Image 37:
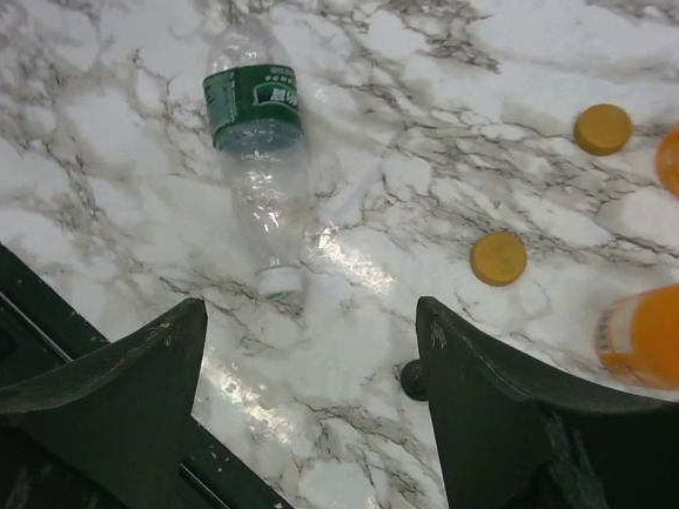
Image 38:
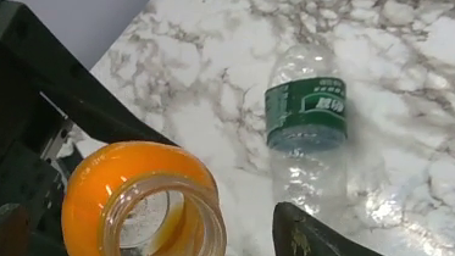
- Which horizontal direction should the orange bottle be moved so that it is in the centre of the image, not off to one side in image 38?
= right
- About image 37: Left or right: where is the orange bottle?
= right
